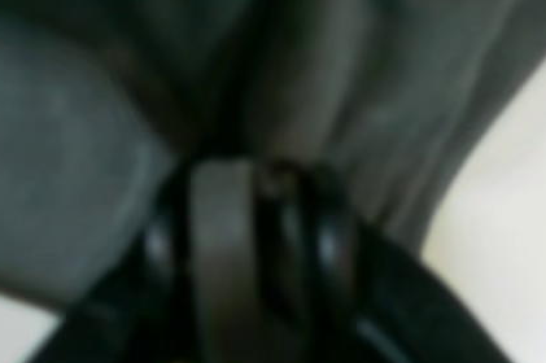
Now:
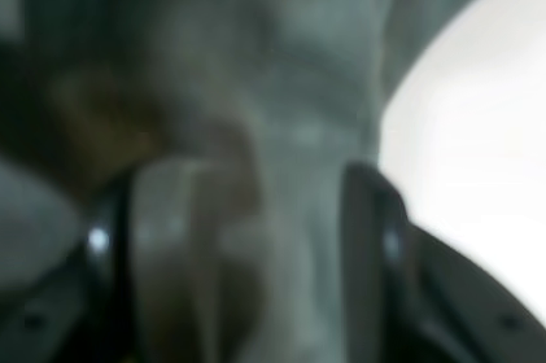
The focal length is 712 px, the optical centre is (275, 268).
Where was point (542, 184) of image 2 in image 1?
out of view
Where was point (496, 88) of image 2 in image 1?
out of view
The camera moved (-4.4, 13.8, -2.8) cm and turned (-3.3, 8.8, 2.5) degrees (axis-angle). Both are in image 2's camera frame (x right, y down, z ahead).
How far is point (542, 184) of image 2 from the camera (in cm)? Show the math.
In image 1: out of view, so can't triangulate
Depth ≈ 16.2 cm
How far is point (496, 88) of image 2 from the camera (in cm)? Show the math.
In image 1: out of view, so can't triangulate
Depth ≈ 15.9 cm
